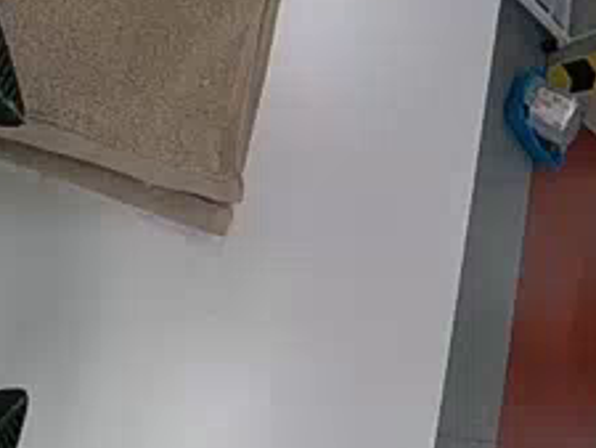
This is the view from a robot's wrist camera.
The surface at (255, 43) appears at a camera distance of three hundred thirty-six millimetres.
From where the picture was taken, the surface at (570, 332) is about two thousand three hundred sixty-six millimetres away.
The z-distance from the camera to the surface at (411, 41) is four hundred thirty-five millimetres.
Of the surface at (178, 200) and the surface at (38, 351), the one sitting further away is the surface at (178, 200).
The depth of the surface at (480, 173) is one thousand nine hundred seventy-one millimetres.
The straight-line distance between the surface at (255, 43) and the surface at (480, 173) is one thousand seven hundred fifty millimetres.
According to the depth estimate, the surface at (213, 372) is three hundred six millimetres from the camera.
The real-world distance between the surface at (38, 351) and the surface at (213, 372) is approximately ninety-five millimetres.
